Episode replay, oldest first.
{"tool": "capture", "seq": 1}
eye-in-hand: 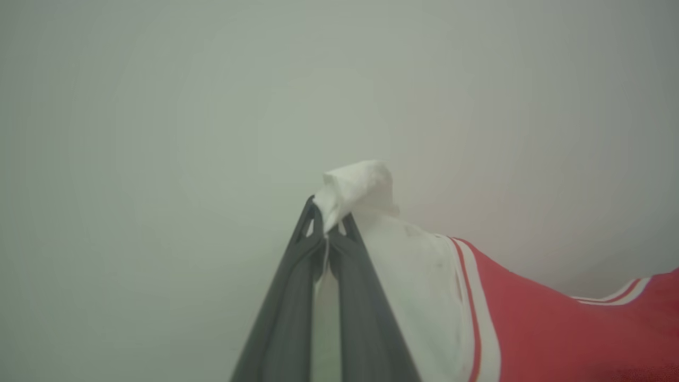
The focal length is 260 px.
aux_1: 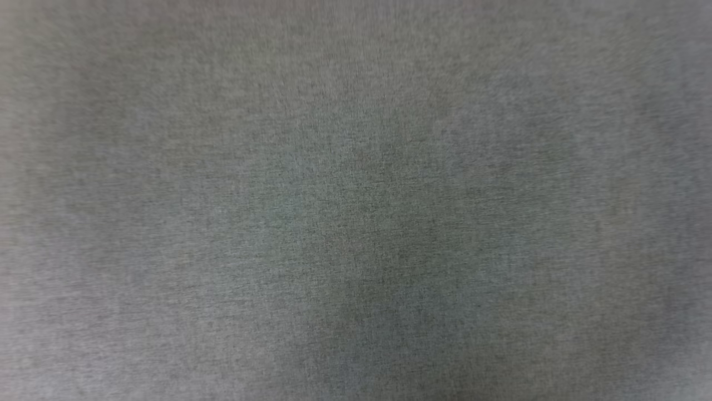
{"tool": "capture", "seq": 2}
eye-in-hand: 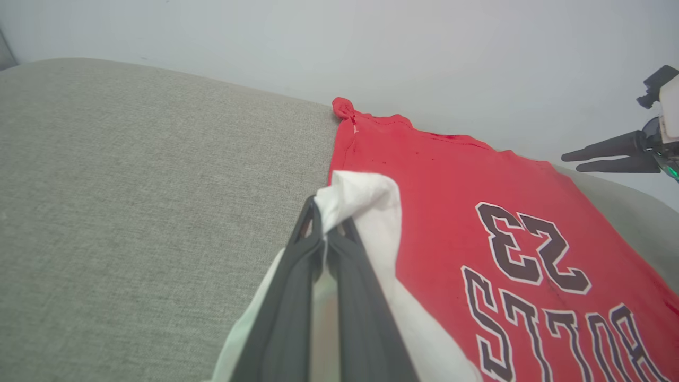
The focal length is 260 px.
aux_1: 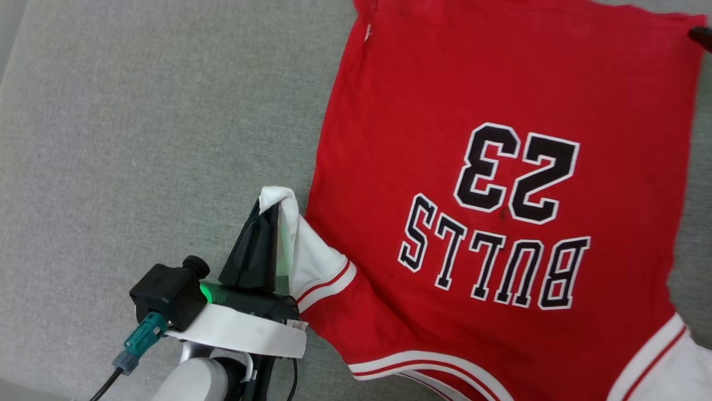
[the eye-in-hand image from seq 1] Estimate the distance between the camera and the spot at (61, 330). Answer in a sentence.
It's about 9.6 inches away.
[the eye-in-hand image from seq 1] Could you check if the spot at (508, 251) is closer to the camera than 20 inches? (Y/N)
Y
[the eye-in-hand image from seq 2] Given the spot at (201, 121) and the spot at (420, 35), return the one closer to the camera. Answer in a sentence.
The spot at (201, 121) is the nearer one.
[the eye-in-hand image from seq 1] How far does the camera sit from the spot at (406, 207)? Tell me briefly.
Around 9.7 inches.
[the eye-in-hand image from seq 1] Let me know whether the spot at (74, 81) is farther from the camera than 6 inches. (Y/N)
Y
